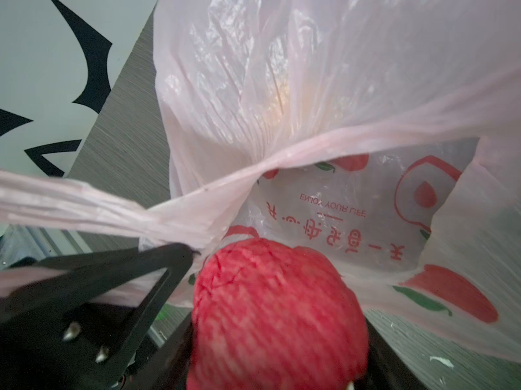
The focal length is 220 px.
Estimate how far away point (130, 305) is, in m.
0.117
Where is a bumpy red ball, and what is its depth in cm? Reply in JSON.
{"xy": [273, 324], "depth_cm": 6.8}
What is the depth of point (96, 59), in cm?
35.5
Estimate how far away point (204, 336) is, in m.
0.072
